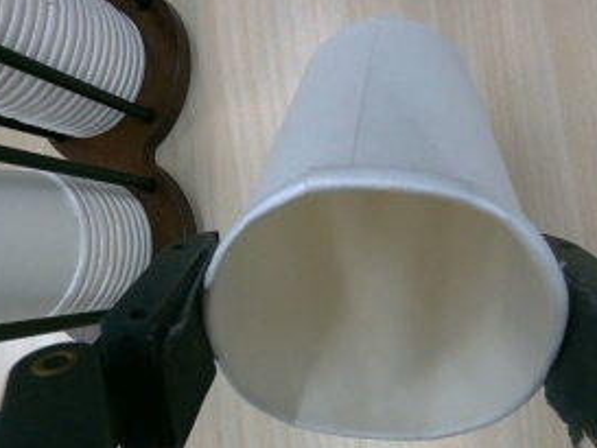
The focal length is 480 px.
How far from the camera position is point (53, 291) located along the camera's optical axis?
205mm

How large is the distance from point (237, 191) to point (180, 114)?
57 millimetres

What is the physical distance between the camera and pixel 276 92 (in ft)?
0.791

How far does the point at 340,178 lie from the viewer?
64mm

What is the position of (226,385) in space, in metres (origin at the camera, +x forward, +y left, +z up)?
(0.239, 0.036, -0.081)

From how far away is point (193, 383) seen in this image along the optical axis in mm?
80

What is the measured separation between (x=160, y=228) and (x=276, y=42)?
11.2cm

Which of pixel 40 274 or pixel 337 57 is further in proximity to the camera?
pixel 40 274

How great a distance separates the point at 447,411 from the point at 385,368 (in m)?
0.015

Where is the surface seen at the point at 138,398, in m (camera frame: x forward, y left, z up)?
(0.071, 0.023, -0.026)

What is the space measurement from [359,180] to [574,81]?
0.169 m

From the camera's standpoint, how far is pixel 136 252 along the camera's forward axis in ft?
0.783

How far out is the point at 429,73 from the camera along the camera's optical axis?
0.302 feet

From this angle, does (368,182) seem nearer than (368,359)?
Yes

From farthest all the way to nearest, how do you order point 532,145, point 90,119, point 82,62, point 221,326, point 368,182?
point 90,119, point 82,62, point 532,145, point 221,326, point 368,182

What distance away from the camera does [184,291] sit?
79 millimetres

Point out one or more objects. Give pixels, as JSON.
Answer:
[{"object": "paper cup", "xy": [390, 252]}]

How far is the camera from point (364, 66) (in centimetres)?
9.3
